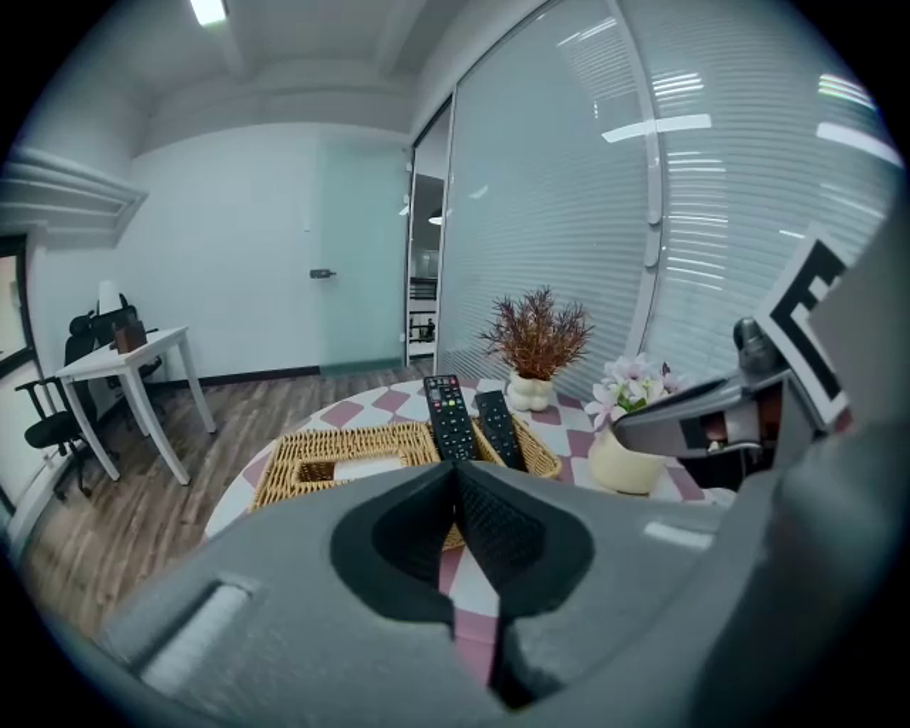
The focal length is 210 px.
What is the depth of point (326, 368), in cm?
200.1
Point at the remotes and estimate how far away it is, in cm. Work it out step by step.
Position in the image: (447, 415)
Opposite edges: (431, 423), (468, 414)
Size in pixels = √((468 - 431)² + (423 - 414)²) = 38 px
Actual size ≈ 5.0 cm
Depth = focal length · actual size / size in pixels = 210 · 5.0 / 38 = 27.6 cm
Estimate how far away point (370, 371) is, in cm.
221.0
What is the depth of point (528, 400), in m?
0.455
